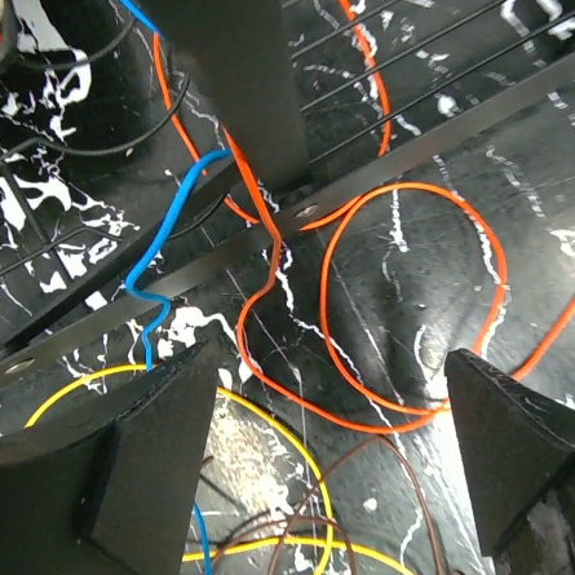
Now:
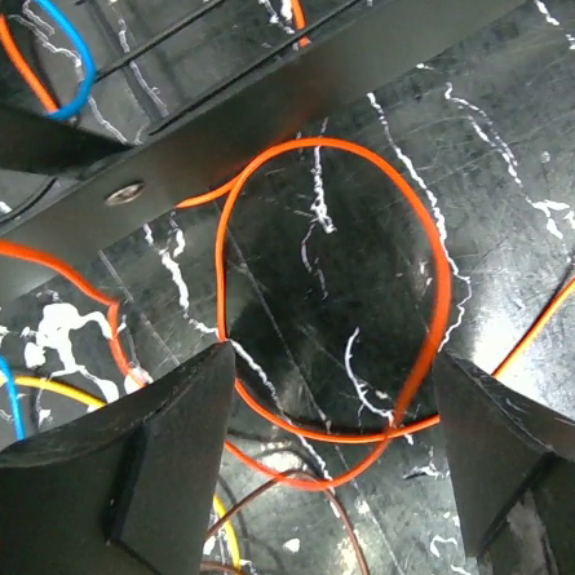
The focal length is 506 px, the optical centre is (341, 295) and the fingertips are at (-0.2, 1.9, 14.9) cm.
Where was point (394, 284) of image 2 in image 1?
[452, 291]
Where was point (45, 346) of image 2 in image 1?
[175, 341]
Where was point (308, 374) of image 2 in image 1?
[386, 360]
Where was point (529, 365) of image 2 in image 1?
[553, 352]
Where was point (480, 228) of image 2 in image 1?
[514, 249]
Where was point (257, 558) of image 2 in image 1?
[343, 516]
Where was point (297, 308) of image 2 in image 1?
[379, 309]
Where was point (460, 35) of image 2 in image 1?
[503, 117]
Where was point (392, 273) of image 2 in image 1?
[450, 283]
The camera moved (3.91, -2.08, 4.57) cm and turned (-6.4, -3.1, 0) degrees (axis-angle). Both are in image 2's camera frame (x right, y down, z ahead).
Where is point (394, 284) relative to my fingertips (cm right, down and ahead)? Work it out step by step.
Same point in image 1: (452, 291)
Lens distortion: small
Corrected for the turn = (452, 291) rotated by (6.4, 3.1, 0) degrees = (482, 234)
Parallax in x = 482 - 394 = 88 px
Pixels from centre = 482 - 341 = 141 px
Depth = (focal length * move right - pixels from centre * move ahead) / parallax = (506 * 3.91 - 141 * 4.57) / 88 = (1978.46 - 644.37) / 88 = 1334.09 / 88 = 15.2 cm
Right of the camera = (x - centre x) * depth / focal length = (394 - 341) * 15.2 / 506 = 1.6 cm
Down from the camera = (y - centre y) * depth / focal length = (284 - 295) * 15.2 / 506 = -0.3 cm
From the fingertips = (right, down, depth) - fingertips = (1.6, -0.3, 15.2) - (-0.2, 1.9, 14.9) = (1.8, -2.2, 0.3) cm
If I closed now, would that point be between the fingertips? no
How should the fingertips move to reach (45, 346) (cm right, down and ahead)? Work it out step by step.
Same point in image 1: (175, 341)
Lens distortion: small
Corrected for the turn = (175, 341) rotated by (6.4, 3.1, 0) degrees = (205, 284)
Parallax in x = 205 - 45 = 160 px
Pixels from centre = 205 - 341 = -136 px
Depth = (focal length * move right - pixels from centre * move ahead) / parallax = (506 * 3.91 - (-136) * 4.57) / 160 = (1978.46 - (-621.52)) / 160 = 2599.98 / 160 = 16.2 cm
Right of the camera = (x - centre x) * depth / focal length = (45 - 341) * 16.2 / 506 = -9.5 cm
Down from the camera = (y - centre y) * depth / focal length = (346 - 295) * 16.2 / 506 = 1.6 cm
From the fingertips = (right, down, depth) - fingertips = (-9.5, 1.6, 16.2) - (-0.2, 1.9, 14.9) = (-9.3, -0.3, 1.3) cm
If I closed now, would that point be between the fingertips? no
